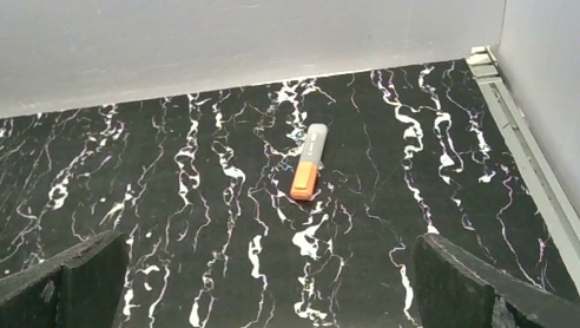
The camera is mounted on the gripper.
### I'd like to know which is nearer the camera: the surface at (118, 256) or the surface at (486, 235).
the surface at (118, 256)

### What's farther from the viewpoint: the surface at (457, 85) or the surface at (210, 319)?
the surface at (457, 85)

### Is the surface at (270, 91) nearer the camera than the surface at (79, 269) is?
no

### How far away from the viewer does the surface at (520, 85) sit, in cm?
roughly 65.0 centimetres

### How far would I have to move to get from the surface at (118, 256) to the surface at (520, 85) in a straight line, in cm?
roughly 62.4 centimetres

